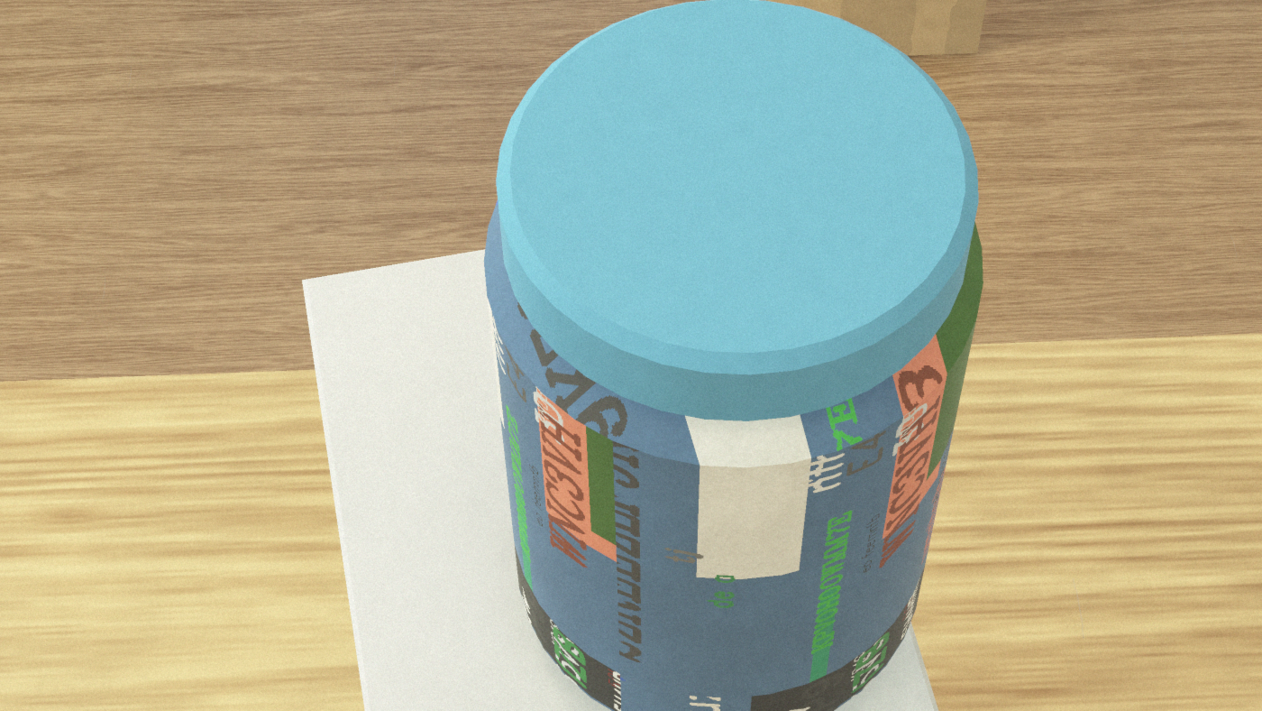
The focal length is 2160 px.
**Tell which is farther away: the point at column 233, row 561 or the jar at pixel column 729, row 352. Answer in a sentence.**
I'd go with the point at column 233, row 561.

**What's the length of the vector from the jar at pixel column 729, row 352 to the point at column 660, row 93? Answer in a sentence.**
The distance is about 4.5 centimeters.

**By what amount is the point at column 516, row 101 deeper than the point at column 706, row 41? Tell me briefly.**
Roughly 149.6 centimeters.

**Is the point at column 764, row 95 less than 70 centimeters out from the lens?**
Yes.

